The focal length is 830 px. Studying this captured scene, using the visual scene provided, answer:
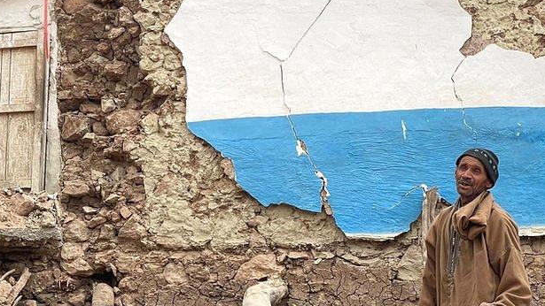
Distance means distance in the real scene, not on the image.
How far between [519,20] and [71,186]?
3.11 meters

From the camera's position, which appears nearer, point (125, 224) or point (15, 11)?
point (125, 224)

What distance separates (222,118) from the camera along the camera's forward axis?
17.4 feet

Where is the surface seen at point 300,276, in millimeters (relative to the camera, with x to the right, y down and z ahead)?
(170, 747, 5071)

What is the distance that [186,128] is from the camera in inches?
209

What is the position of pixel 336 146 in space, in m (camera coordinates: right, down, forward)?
(0.40, -0.04, 5.23)

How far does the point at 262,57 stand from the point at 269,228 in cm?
111

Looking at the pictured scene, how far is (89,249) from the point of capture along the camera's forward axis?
5316mm

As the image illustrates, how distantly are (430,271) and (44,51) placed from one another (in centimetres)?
398

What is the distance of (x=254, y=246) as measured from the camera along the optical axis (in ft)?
16.8

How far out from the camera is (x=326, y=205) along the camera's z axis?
16.8 ft

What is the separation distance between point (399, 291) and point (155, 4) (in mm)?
2419

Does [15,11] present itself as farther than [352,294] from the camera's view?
Yes

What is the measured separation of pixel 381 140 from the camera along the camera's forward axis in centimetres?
523

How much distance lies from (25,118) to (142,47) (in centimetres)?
179

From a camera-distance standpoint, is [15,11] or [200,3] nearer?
[200,3]

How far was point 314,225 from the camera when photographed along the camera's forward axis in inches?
202

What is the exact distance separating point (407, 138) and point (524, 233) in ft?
2.92

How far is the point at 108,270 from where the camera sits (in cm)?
524

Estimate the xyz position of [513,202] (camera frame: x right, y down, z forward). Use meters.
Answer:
(1.45, 0.30, 5.12)

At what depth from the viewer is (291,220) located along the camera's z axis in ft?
16.9
